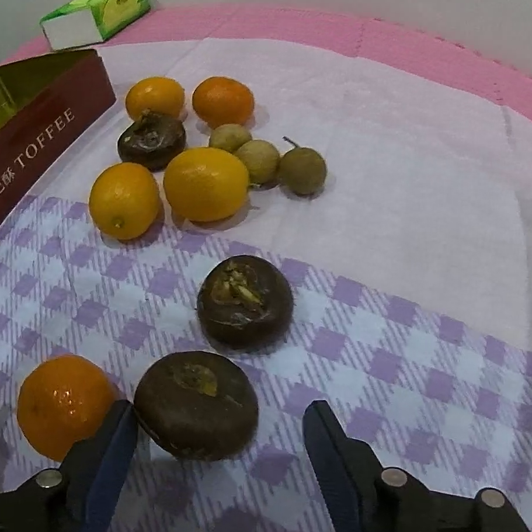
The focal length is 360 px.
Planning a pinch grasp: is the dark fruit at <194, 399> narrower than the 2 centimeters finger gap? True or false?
False.
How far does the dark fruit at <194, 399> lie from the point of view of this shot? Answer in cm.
Maybe 9.8 centimeters.
